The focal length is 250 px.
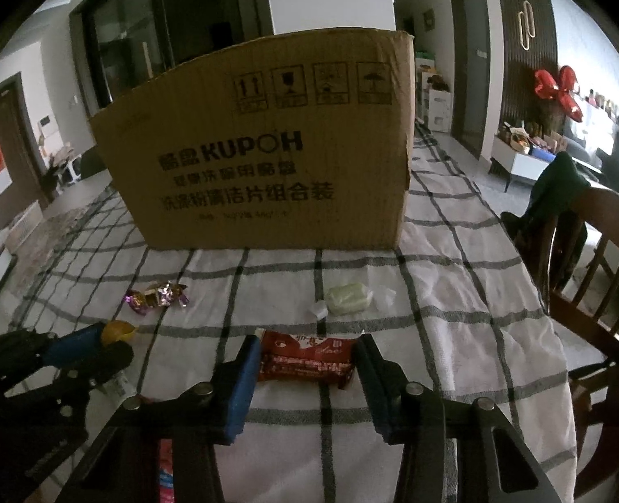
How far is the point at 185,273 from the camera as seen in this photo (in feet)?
0.633

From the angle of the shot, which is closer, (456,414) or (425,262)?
(456,414)

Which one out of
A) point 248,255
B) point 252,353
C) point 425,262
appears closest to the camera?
point 252,353

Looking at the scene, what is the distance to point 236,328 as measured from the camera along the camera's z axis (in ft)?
0.492

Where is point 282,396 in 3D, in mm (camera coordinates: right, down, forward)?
(-14, 75, 115)

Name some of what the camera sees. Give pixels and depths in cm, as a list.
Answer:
- pale green wrapped snack (347,299): 15.0 cm
- red snack packet (304,359): 11.3 cm
- tablecloth (468,318): 13.1 cm

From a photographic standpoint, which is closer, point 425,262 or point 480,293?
point 480,293

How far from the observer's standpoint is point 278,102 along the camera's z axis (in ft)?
0.386

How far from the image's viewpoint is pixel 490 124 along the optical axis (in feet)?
5.626

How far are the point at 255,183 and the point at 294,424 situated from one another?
0.464ft

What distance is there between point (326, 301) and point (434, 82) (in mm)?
3775

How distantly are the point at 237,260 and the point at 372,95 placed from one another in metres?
0.152

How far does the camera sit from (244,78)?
4.27 inches

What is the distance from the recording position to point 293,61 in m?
0.100

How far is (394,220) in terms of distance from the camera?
16.2cm

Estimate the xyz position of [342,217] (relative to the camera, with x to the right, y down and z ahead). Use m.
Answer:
(0.022, -0.023, 0.167)

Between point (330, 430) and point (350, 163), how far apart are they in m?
0.142

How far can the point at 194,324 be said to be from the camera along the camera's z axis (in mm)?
155
